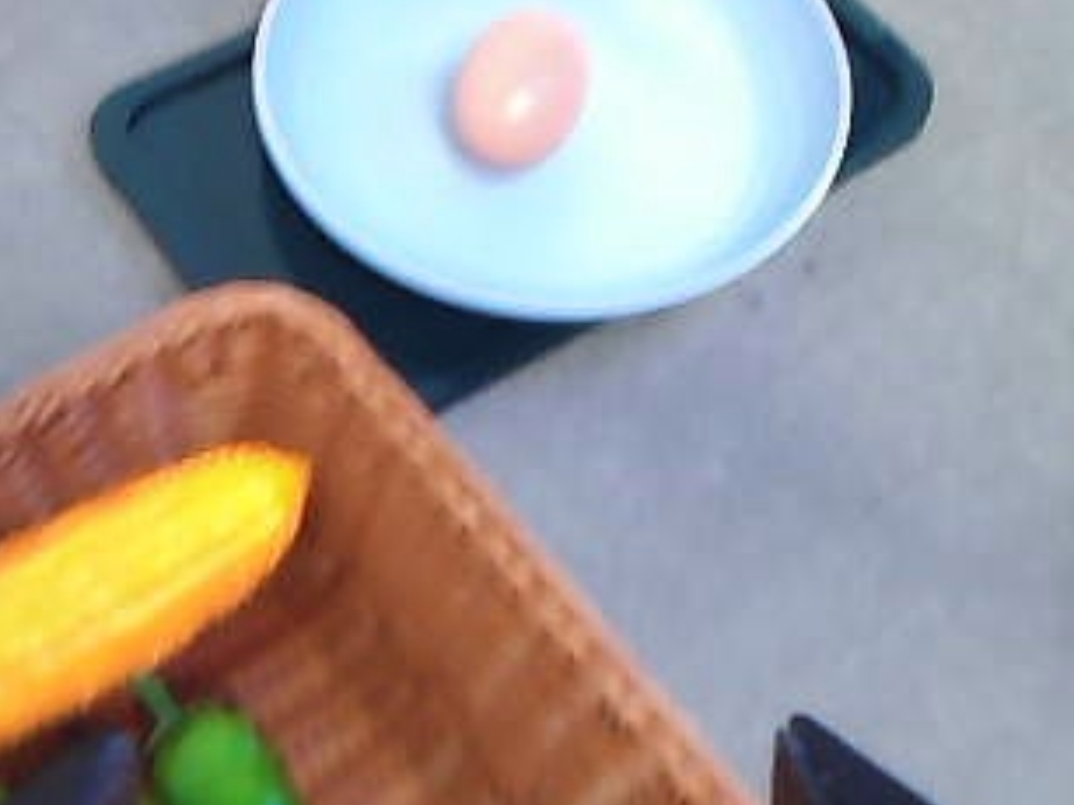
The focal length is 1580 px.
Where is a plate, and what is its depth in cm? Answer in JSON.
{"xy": [701, 155], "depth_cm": 56.9}
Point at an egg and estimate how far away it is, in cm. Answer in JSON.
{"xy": [523, 78], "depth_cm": 55.0}
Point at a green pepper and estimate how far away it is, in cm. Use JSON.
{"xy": [229, 796], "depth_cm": 40.0}
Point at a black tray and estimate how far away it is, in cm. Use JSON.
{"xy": [173, 131], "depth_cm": 56.4}
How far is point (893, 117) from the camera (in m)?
0.583
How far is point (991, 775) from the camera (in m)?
0.461
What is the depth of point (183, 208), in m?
0.547
